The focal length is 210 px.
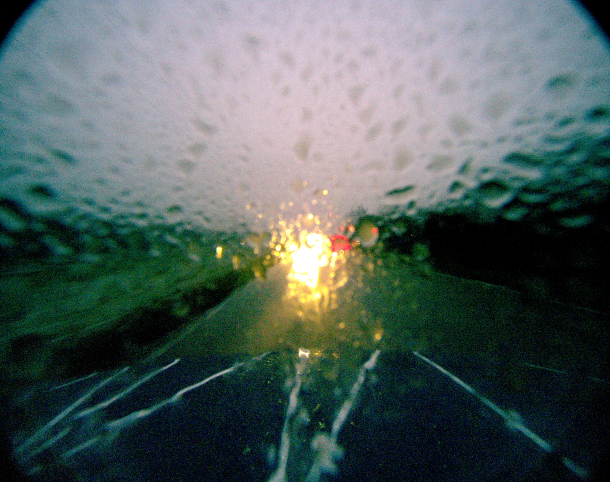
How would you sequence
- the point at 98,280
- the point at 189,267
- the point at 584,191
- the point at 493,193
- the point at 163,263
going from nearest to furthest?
the point at 584,191 < the point at 493,193 < the point at 98,280 < the point at 189,267 < the point at 163,263

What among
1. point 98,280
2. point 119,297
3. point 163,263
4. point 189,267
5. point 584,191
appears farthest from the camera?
point 163,263

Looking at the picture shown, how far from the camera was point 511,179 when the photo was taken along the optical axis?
1262 centimetres

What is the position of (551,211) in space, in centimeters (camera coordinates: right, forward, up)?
(1106, 964, 142)

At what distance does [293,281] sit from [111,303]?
767 inches

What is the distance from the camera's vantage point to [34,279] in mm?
32565

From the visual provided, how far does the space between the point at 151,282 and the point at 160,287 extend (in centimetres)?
454

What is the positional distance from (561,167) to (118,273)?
2127 inches

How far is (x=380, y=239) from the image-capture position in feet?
104

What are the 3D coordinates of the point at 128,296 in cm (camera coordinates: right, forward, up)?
(-1747, 2103, -520)

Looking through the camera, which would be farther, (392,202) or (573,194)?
(392,202)

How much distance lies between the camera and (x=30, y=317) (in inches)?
606

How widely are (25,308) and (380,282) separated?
1103 inches

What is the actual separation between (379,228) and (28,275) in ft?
193

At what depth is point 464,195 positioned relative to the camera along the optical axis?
1620cm

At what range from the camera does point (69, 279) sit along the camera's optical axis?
32145 millimetres

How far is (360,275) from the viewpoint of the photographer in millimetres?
10254

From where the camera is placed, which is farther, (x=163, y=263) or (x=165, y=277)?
(x=163, y=263)

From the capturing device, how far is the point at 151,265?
50.2m

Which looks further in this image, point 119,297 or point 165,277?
point 165,277

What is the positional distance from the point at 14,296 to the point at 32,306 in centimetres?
821

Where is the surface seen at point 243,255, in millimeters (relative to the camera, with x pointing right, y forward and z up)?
(-22478, 77336, -4498)

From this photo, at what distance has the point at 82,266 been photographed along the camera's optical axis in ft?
159
